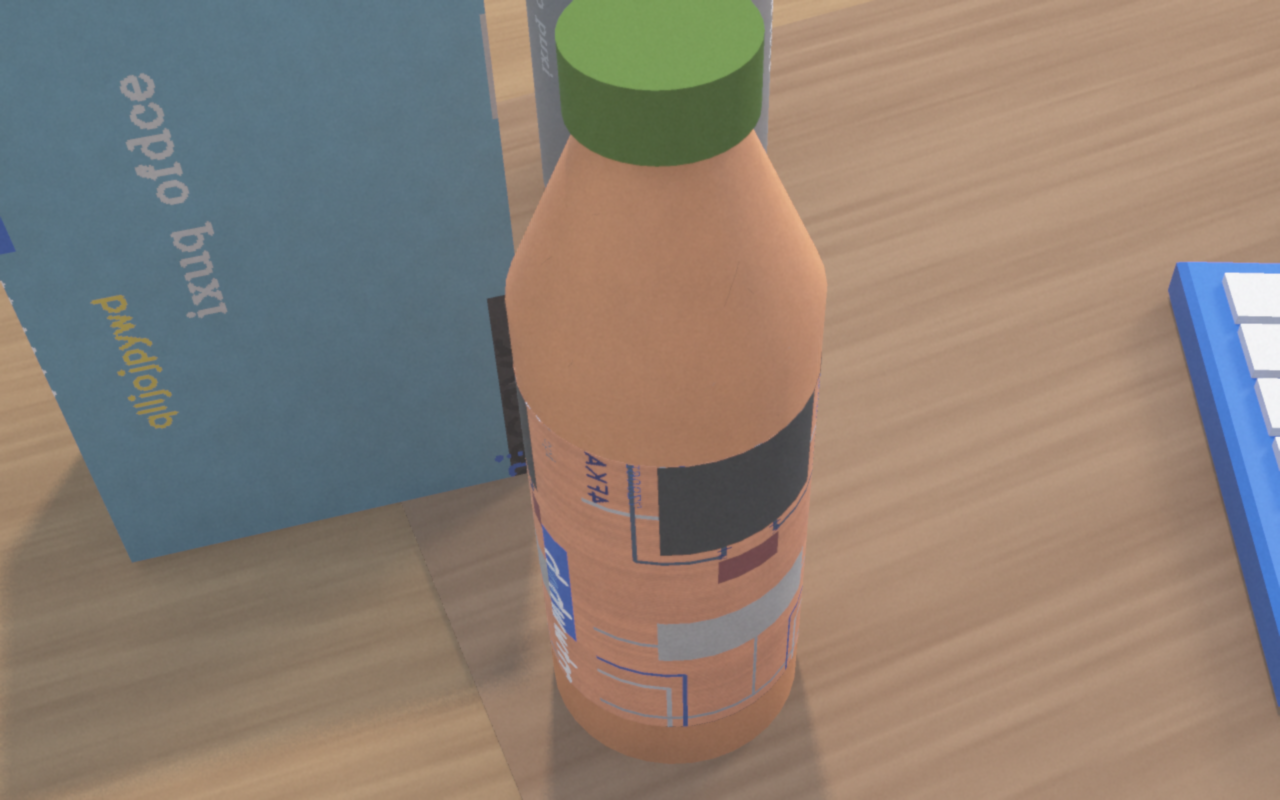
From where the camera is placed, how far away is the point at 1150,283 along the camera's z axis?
1.331 ft

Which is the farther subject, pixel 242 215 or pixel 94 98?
pixel 242 215

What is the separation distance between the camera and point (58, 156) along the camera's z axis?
26.8 cm

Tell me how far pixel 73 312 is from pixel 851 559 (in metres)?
0.179

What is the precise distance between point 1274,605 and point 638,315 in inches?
6.91

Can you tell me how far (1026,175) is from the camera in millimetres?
440

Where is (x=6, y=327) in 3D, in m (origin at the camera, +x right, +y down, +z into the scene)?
(-0.175, -0.020, 0.409)

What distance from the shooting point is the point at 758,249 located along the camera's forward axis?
225 mm

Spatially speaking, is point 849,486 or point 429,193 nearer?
point 429,193

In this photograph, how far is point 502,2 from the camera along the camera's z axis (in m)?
0.514

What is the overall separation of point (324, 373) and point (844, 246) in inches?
6.48

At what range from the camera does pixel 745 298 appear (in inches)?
8.86

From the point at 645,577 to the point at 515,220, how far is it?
0.635 ft

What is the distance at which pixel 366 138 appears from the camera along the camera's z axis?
28.3cm

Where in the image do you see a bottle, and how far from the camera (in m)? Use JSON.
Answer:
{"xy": [668, 382], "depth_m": 0.227}

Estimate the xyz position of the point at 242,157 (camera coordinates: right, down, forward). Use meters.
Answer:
(-0.075, -0.046, 0.279)

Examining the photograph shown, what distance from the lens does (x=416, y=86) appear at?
0.278 m

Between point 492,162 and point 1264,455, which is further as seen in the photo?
point 1264,455
